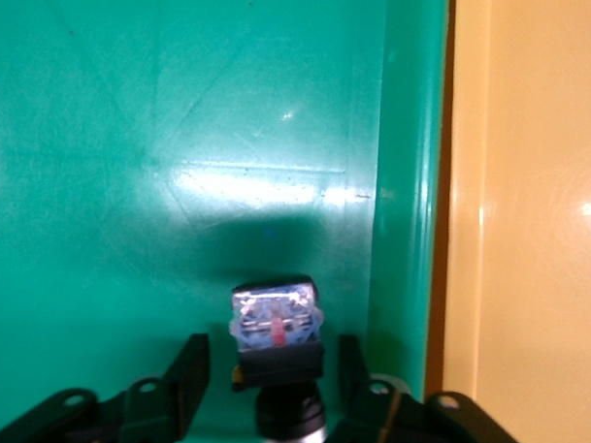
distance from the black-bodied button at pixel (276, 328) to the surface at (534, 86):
17 centimeters
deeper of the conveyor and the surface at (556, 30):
No conveyor in this image
